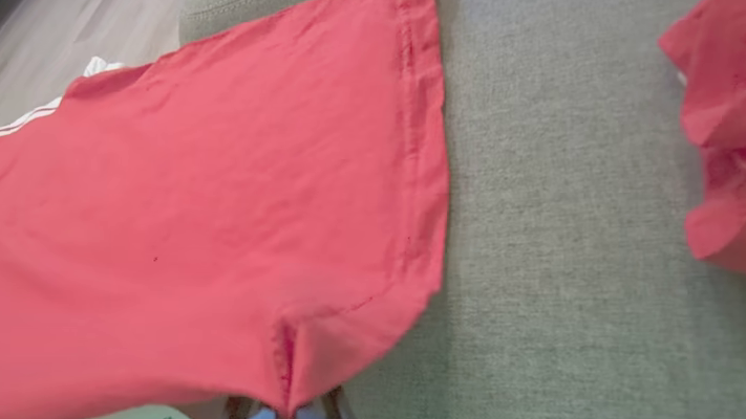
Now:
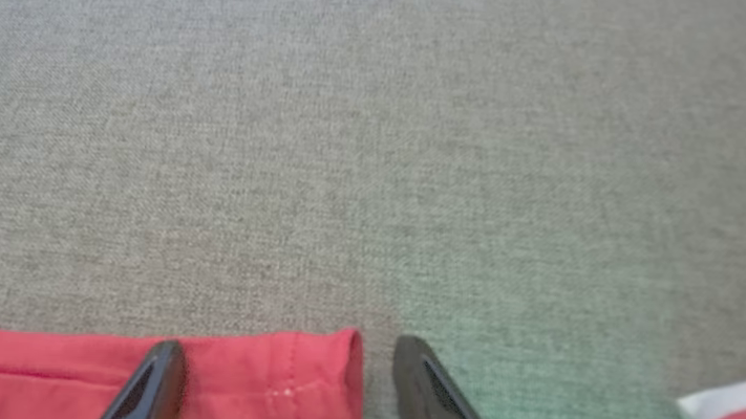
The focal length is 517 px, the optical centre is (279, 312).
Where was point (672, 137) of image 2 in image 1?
out of view
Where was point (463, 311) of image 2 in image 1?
[543, 54]
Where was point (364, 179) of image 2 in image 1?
[485, 24]
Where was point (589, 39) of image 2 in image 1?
out of view
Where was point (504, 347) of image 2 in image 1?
[566, 60]
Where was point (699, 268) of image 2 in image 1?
[688, 0]
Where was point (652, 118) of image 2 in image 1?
out of view
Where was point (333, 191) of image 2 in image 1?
[468, 34]
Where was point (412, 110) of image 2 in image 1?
out of view
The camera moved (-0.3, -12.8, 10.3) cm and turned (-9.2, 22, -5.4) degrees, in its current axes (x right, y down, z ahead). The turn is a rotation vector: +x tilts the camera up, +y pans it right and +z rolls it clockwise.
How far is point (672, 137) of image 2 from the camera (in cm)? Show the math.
In image 1: out of view, so can't triangulate
Depth ≈ 12.5 cm
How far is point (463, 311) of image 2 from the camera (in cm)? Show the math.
In image 1: (543, 54)
Lens distortion: small
Corrected for the turn = (543, 54) rotated by (9.2, -22, 5.4) degrees = (362, -3)
Parallax in y = -3 - 311 = -314 px
Pixels from centre = -3 - 312 = -315 px
Depth = (focal length * move down - pixels from centre * move ahead) / parallax = (517 * (-12.8) - (-315) * 10.3) / (-314) = (-6617.6 - (-3244.5)) / (-314) = -3373.1 / (-314) = 10.7 cm
